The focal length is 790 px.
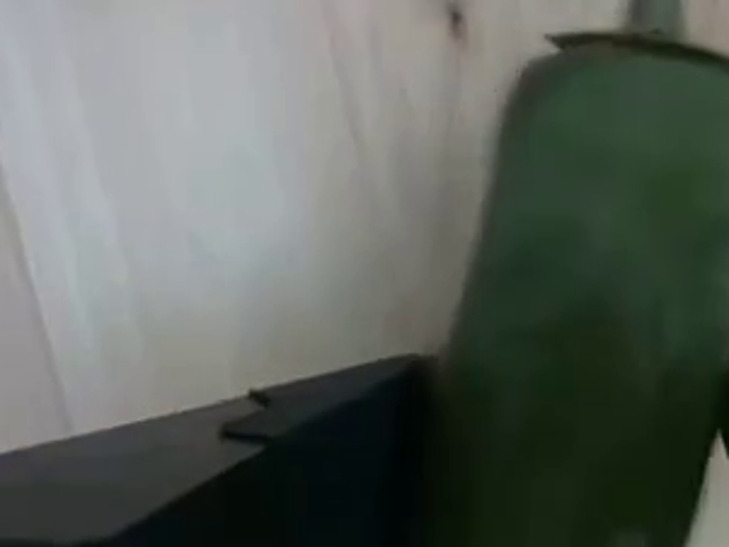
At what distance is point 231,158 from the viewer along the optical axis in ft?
0.38

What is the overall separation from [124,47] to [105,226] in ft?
0.08

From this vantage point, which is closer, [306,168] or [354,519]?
[354,519]

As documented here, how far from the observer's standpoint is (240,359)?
11.7cm

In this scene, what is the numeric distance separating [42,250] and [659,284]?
3.34 inches

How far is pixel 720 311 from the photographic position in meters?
0.09

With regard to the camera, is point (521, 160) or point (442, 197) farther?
point (442, 197)

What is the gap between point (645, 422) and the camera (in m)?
0.09

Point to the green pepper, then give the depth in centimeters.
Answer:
[606, 281], 8.5 centimeters

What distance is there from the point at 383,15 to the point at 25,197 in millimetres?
56

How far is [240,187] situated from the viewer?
116 mm

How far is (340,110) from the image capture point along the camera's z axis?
0.376ft

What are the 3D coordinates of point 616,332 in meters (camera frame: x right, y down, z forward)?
(0.028, 0.007, 0.085)

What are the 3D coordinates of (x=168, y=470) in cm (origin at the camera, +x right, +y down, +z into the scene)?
(-1.2, 1.3, 5.4)

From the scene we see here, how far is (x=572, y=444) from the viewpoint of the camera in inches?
3.36

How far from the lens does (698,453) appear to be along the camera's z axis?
0.09m

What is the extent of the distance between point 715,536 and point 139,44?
11.1 centimetres
